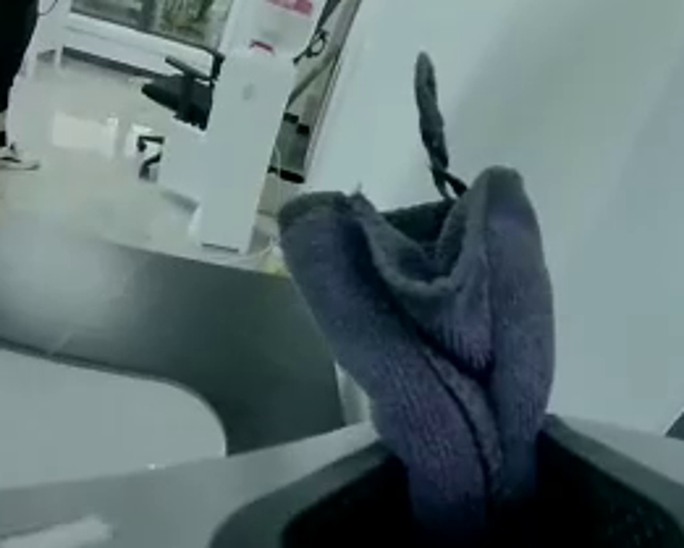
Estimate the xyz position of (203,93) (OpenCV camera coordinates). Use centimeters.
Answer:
(-80.3, -94.6, 212.1)

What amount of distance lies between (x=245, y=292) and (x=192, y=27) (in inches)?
173.72

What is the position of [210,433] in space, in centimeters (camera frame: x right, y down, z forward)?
(-11.2, 13.1, 33.9)

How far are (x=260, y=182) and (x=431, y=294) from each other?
5.635 feet

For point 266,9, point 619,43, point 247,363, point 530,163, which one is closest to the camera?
point 619,43

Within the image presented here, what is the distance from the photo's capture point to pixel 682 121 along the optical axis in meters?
0.120

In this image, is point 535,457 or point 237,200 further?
point 237,200

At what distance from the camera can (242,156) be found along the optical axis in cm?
166.6

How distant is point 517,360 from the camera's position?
88 millimetres

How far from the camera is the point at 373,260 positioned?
9.9 centimetres

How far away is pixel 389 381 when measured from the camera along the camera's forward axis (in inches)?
3.47

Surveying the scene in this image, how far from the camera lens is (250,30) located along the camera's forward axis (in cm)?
144.0

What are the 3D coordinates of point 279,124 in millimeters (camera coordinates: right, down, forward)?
(-274, -588, 1591)

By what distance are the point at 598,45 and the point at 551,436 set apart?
198 millimetres

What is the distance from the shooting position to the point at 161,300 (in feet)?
1.444

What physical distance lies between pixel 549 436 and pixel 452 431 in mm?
27

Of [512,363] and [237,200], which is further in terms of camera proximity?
[237,200]

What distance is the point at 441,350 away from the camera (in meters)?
0.088

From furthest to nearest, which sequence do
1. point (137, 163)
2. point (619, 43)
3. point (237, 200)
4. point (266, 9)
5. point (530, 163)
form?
point (137, 163), point (237, 200), point (266, 9), point (530, 163), point (619, 43)

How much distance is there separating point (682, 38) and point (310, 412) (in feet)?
1.275

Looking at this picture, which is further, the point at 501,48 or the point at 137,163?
the point at 137,163

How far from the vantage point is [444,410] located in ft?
0.275

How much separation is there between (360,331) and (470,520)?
0.056 meters
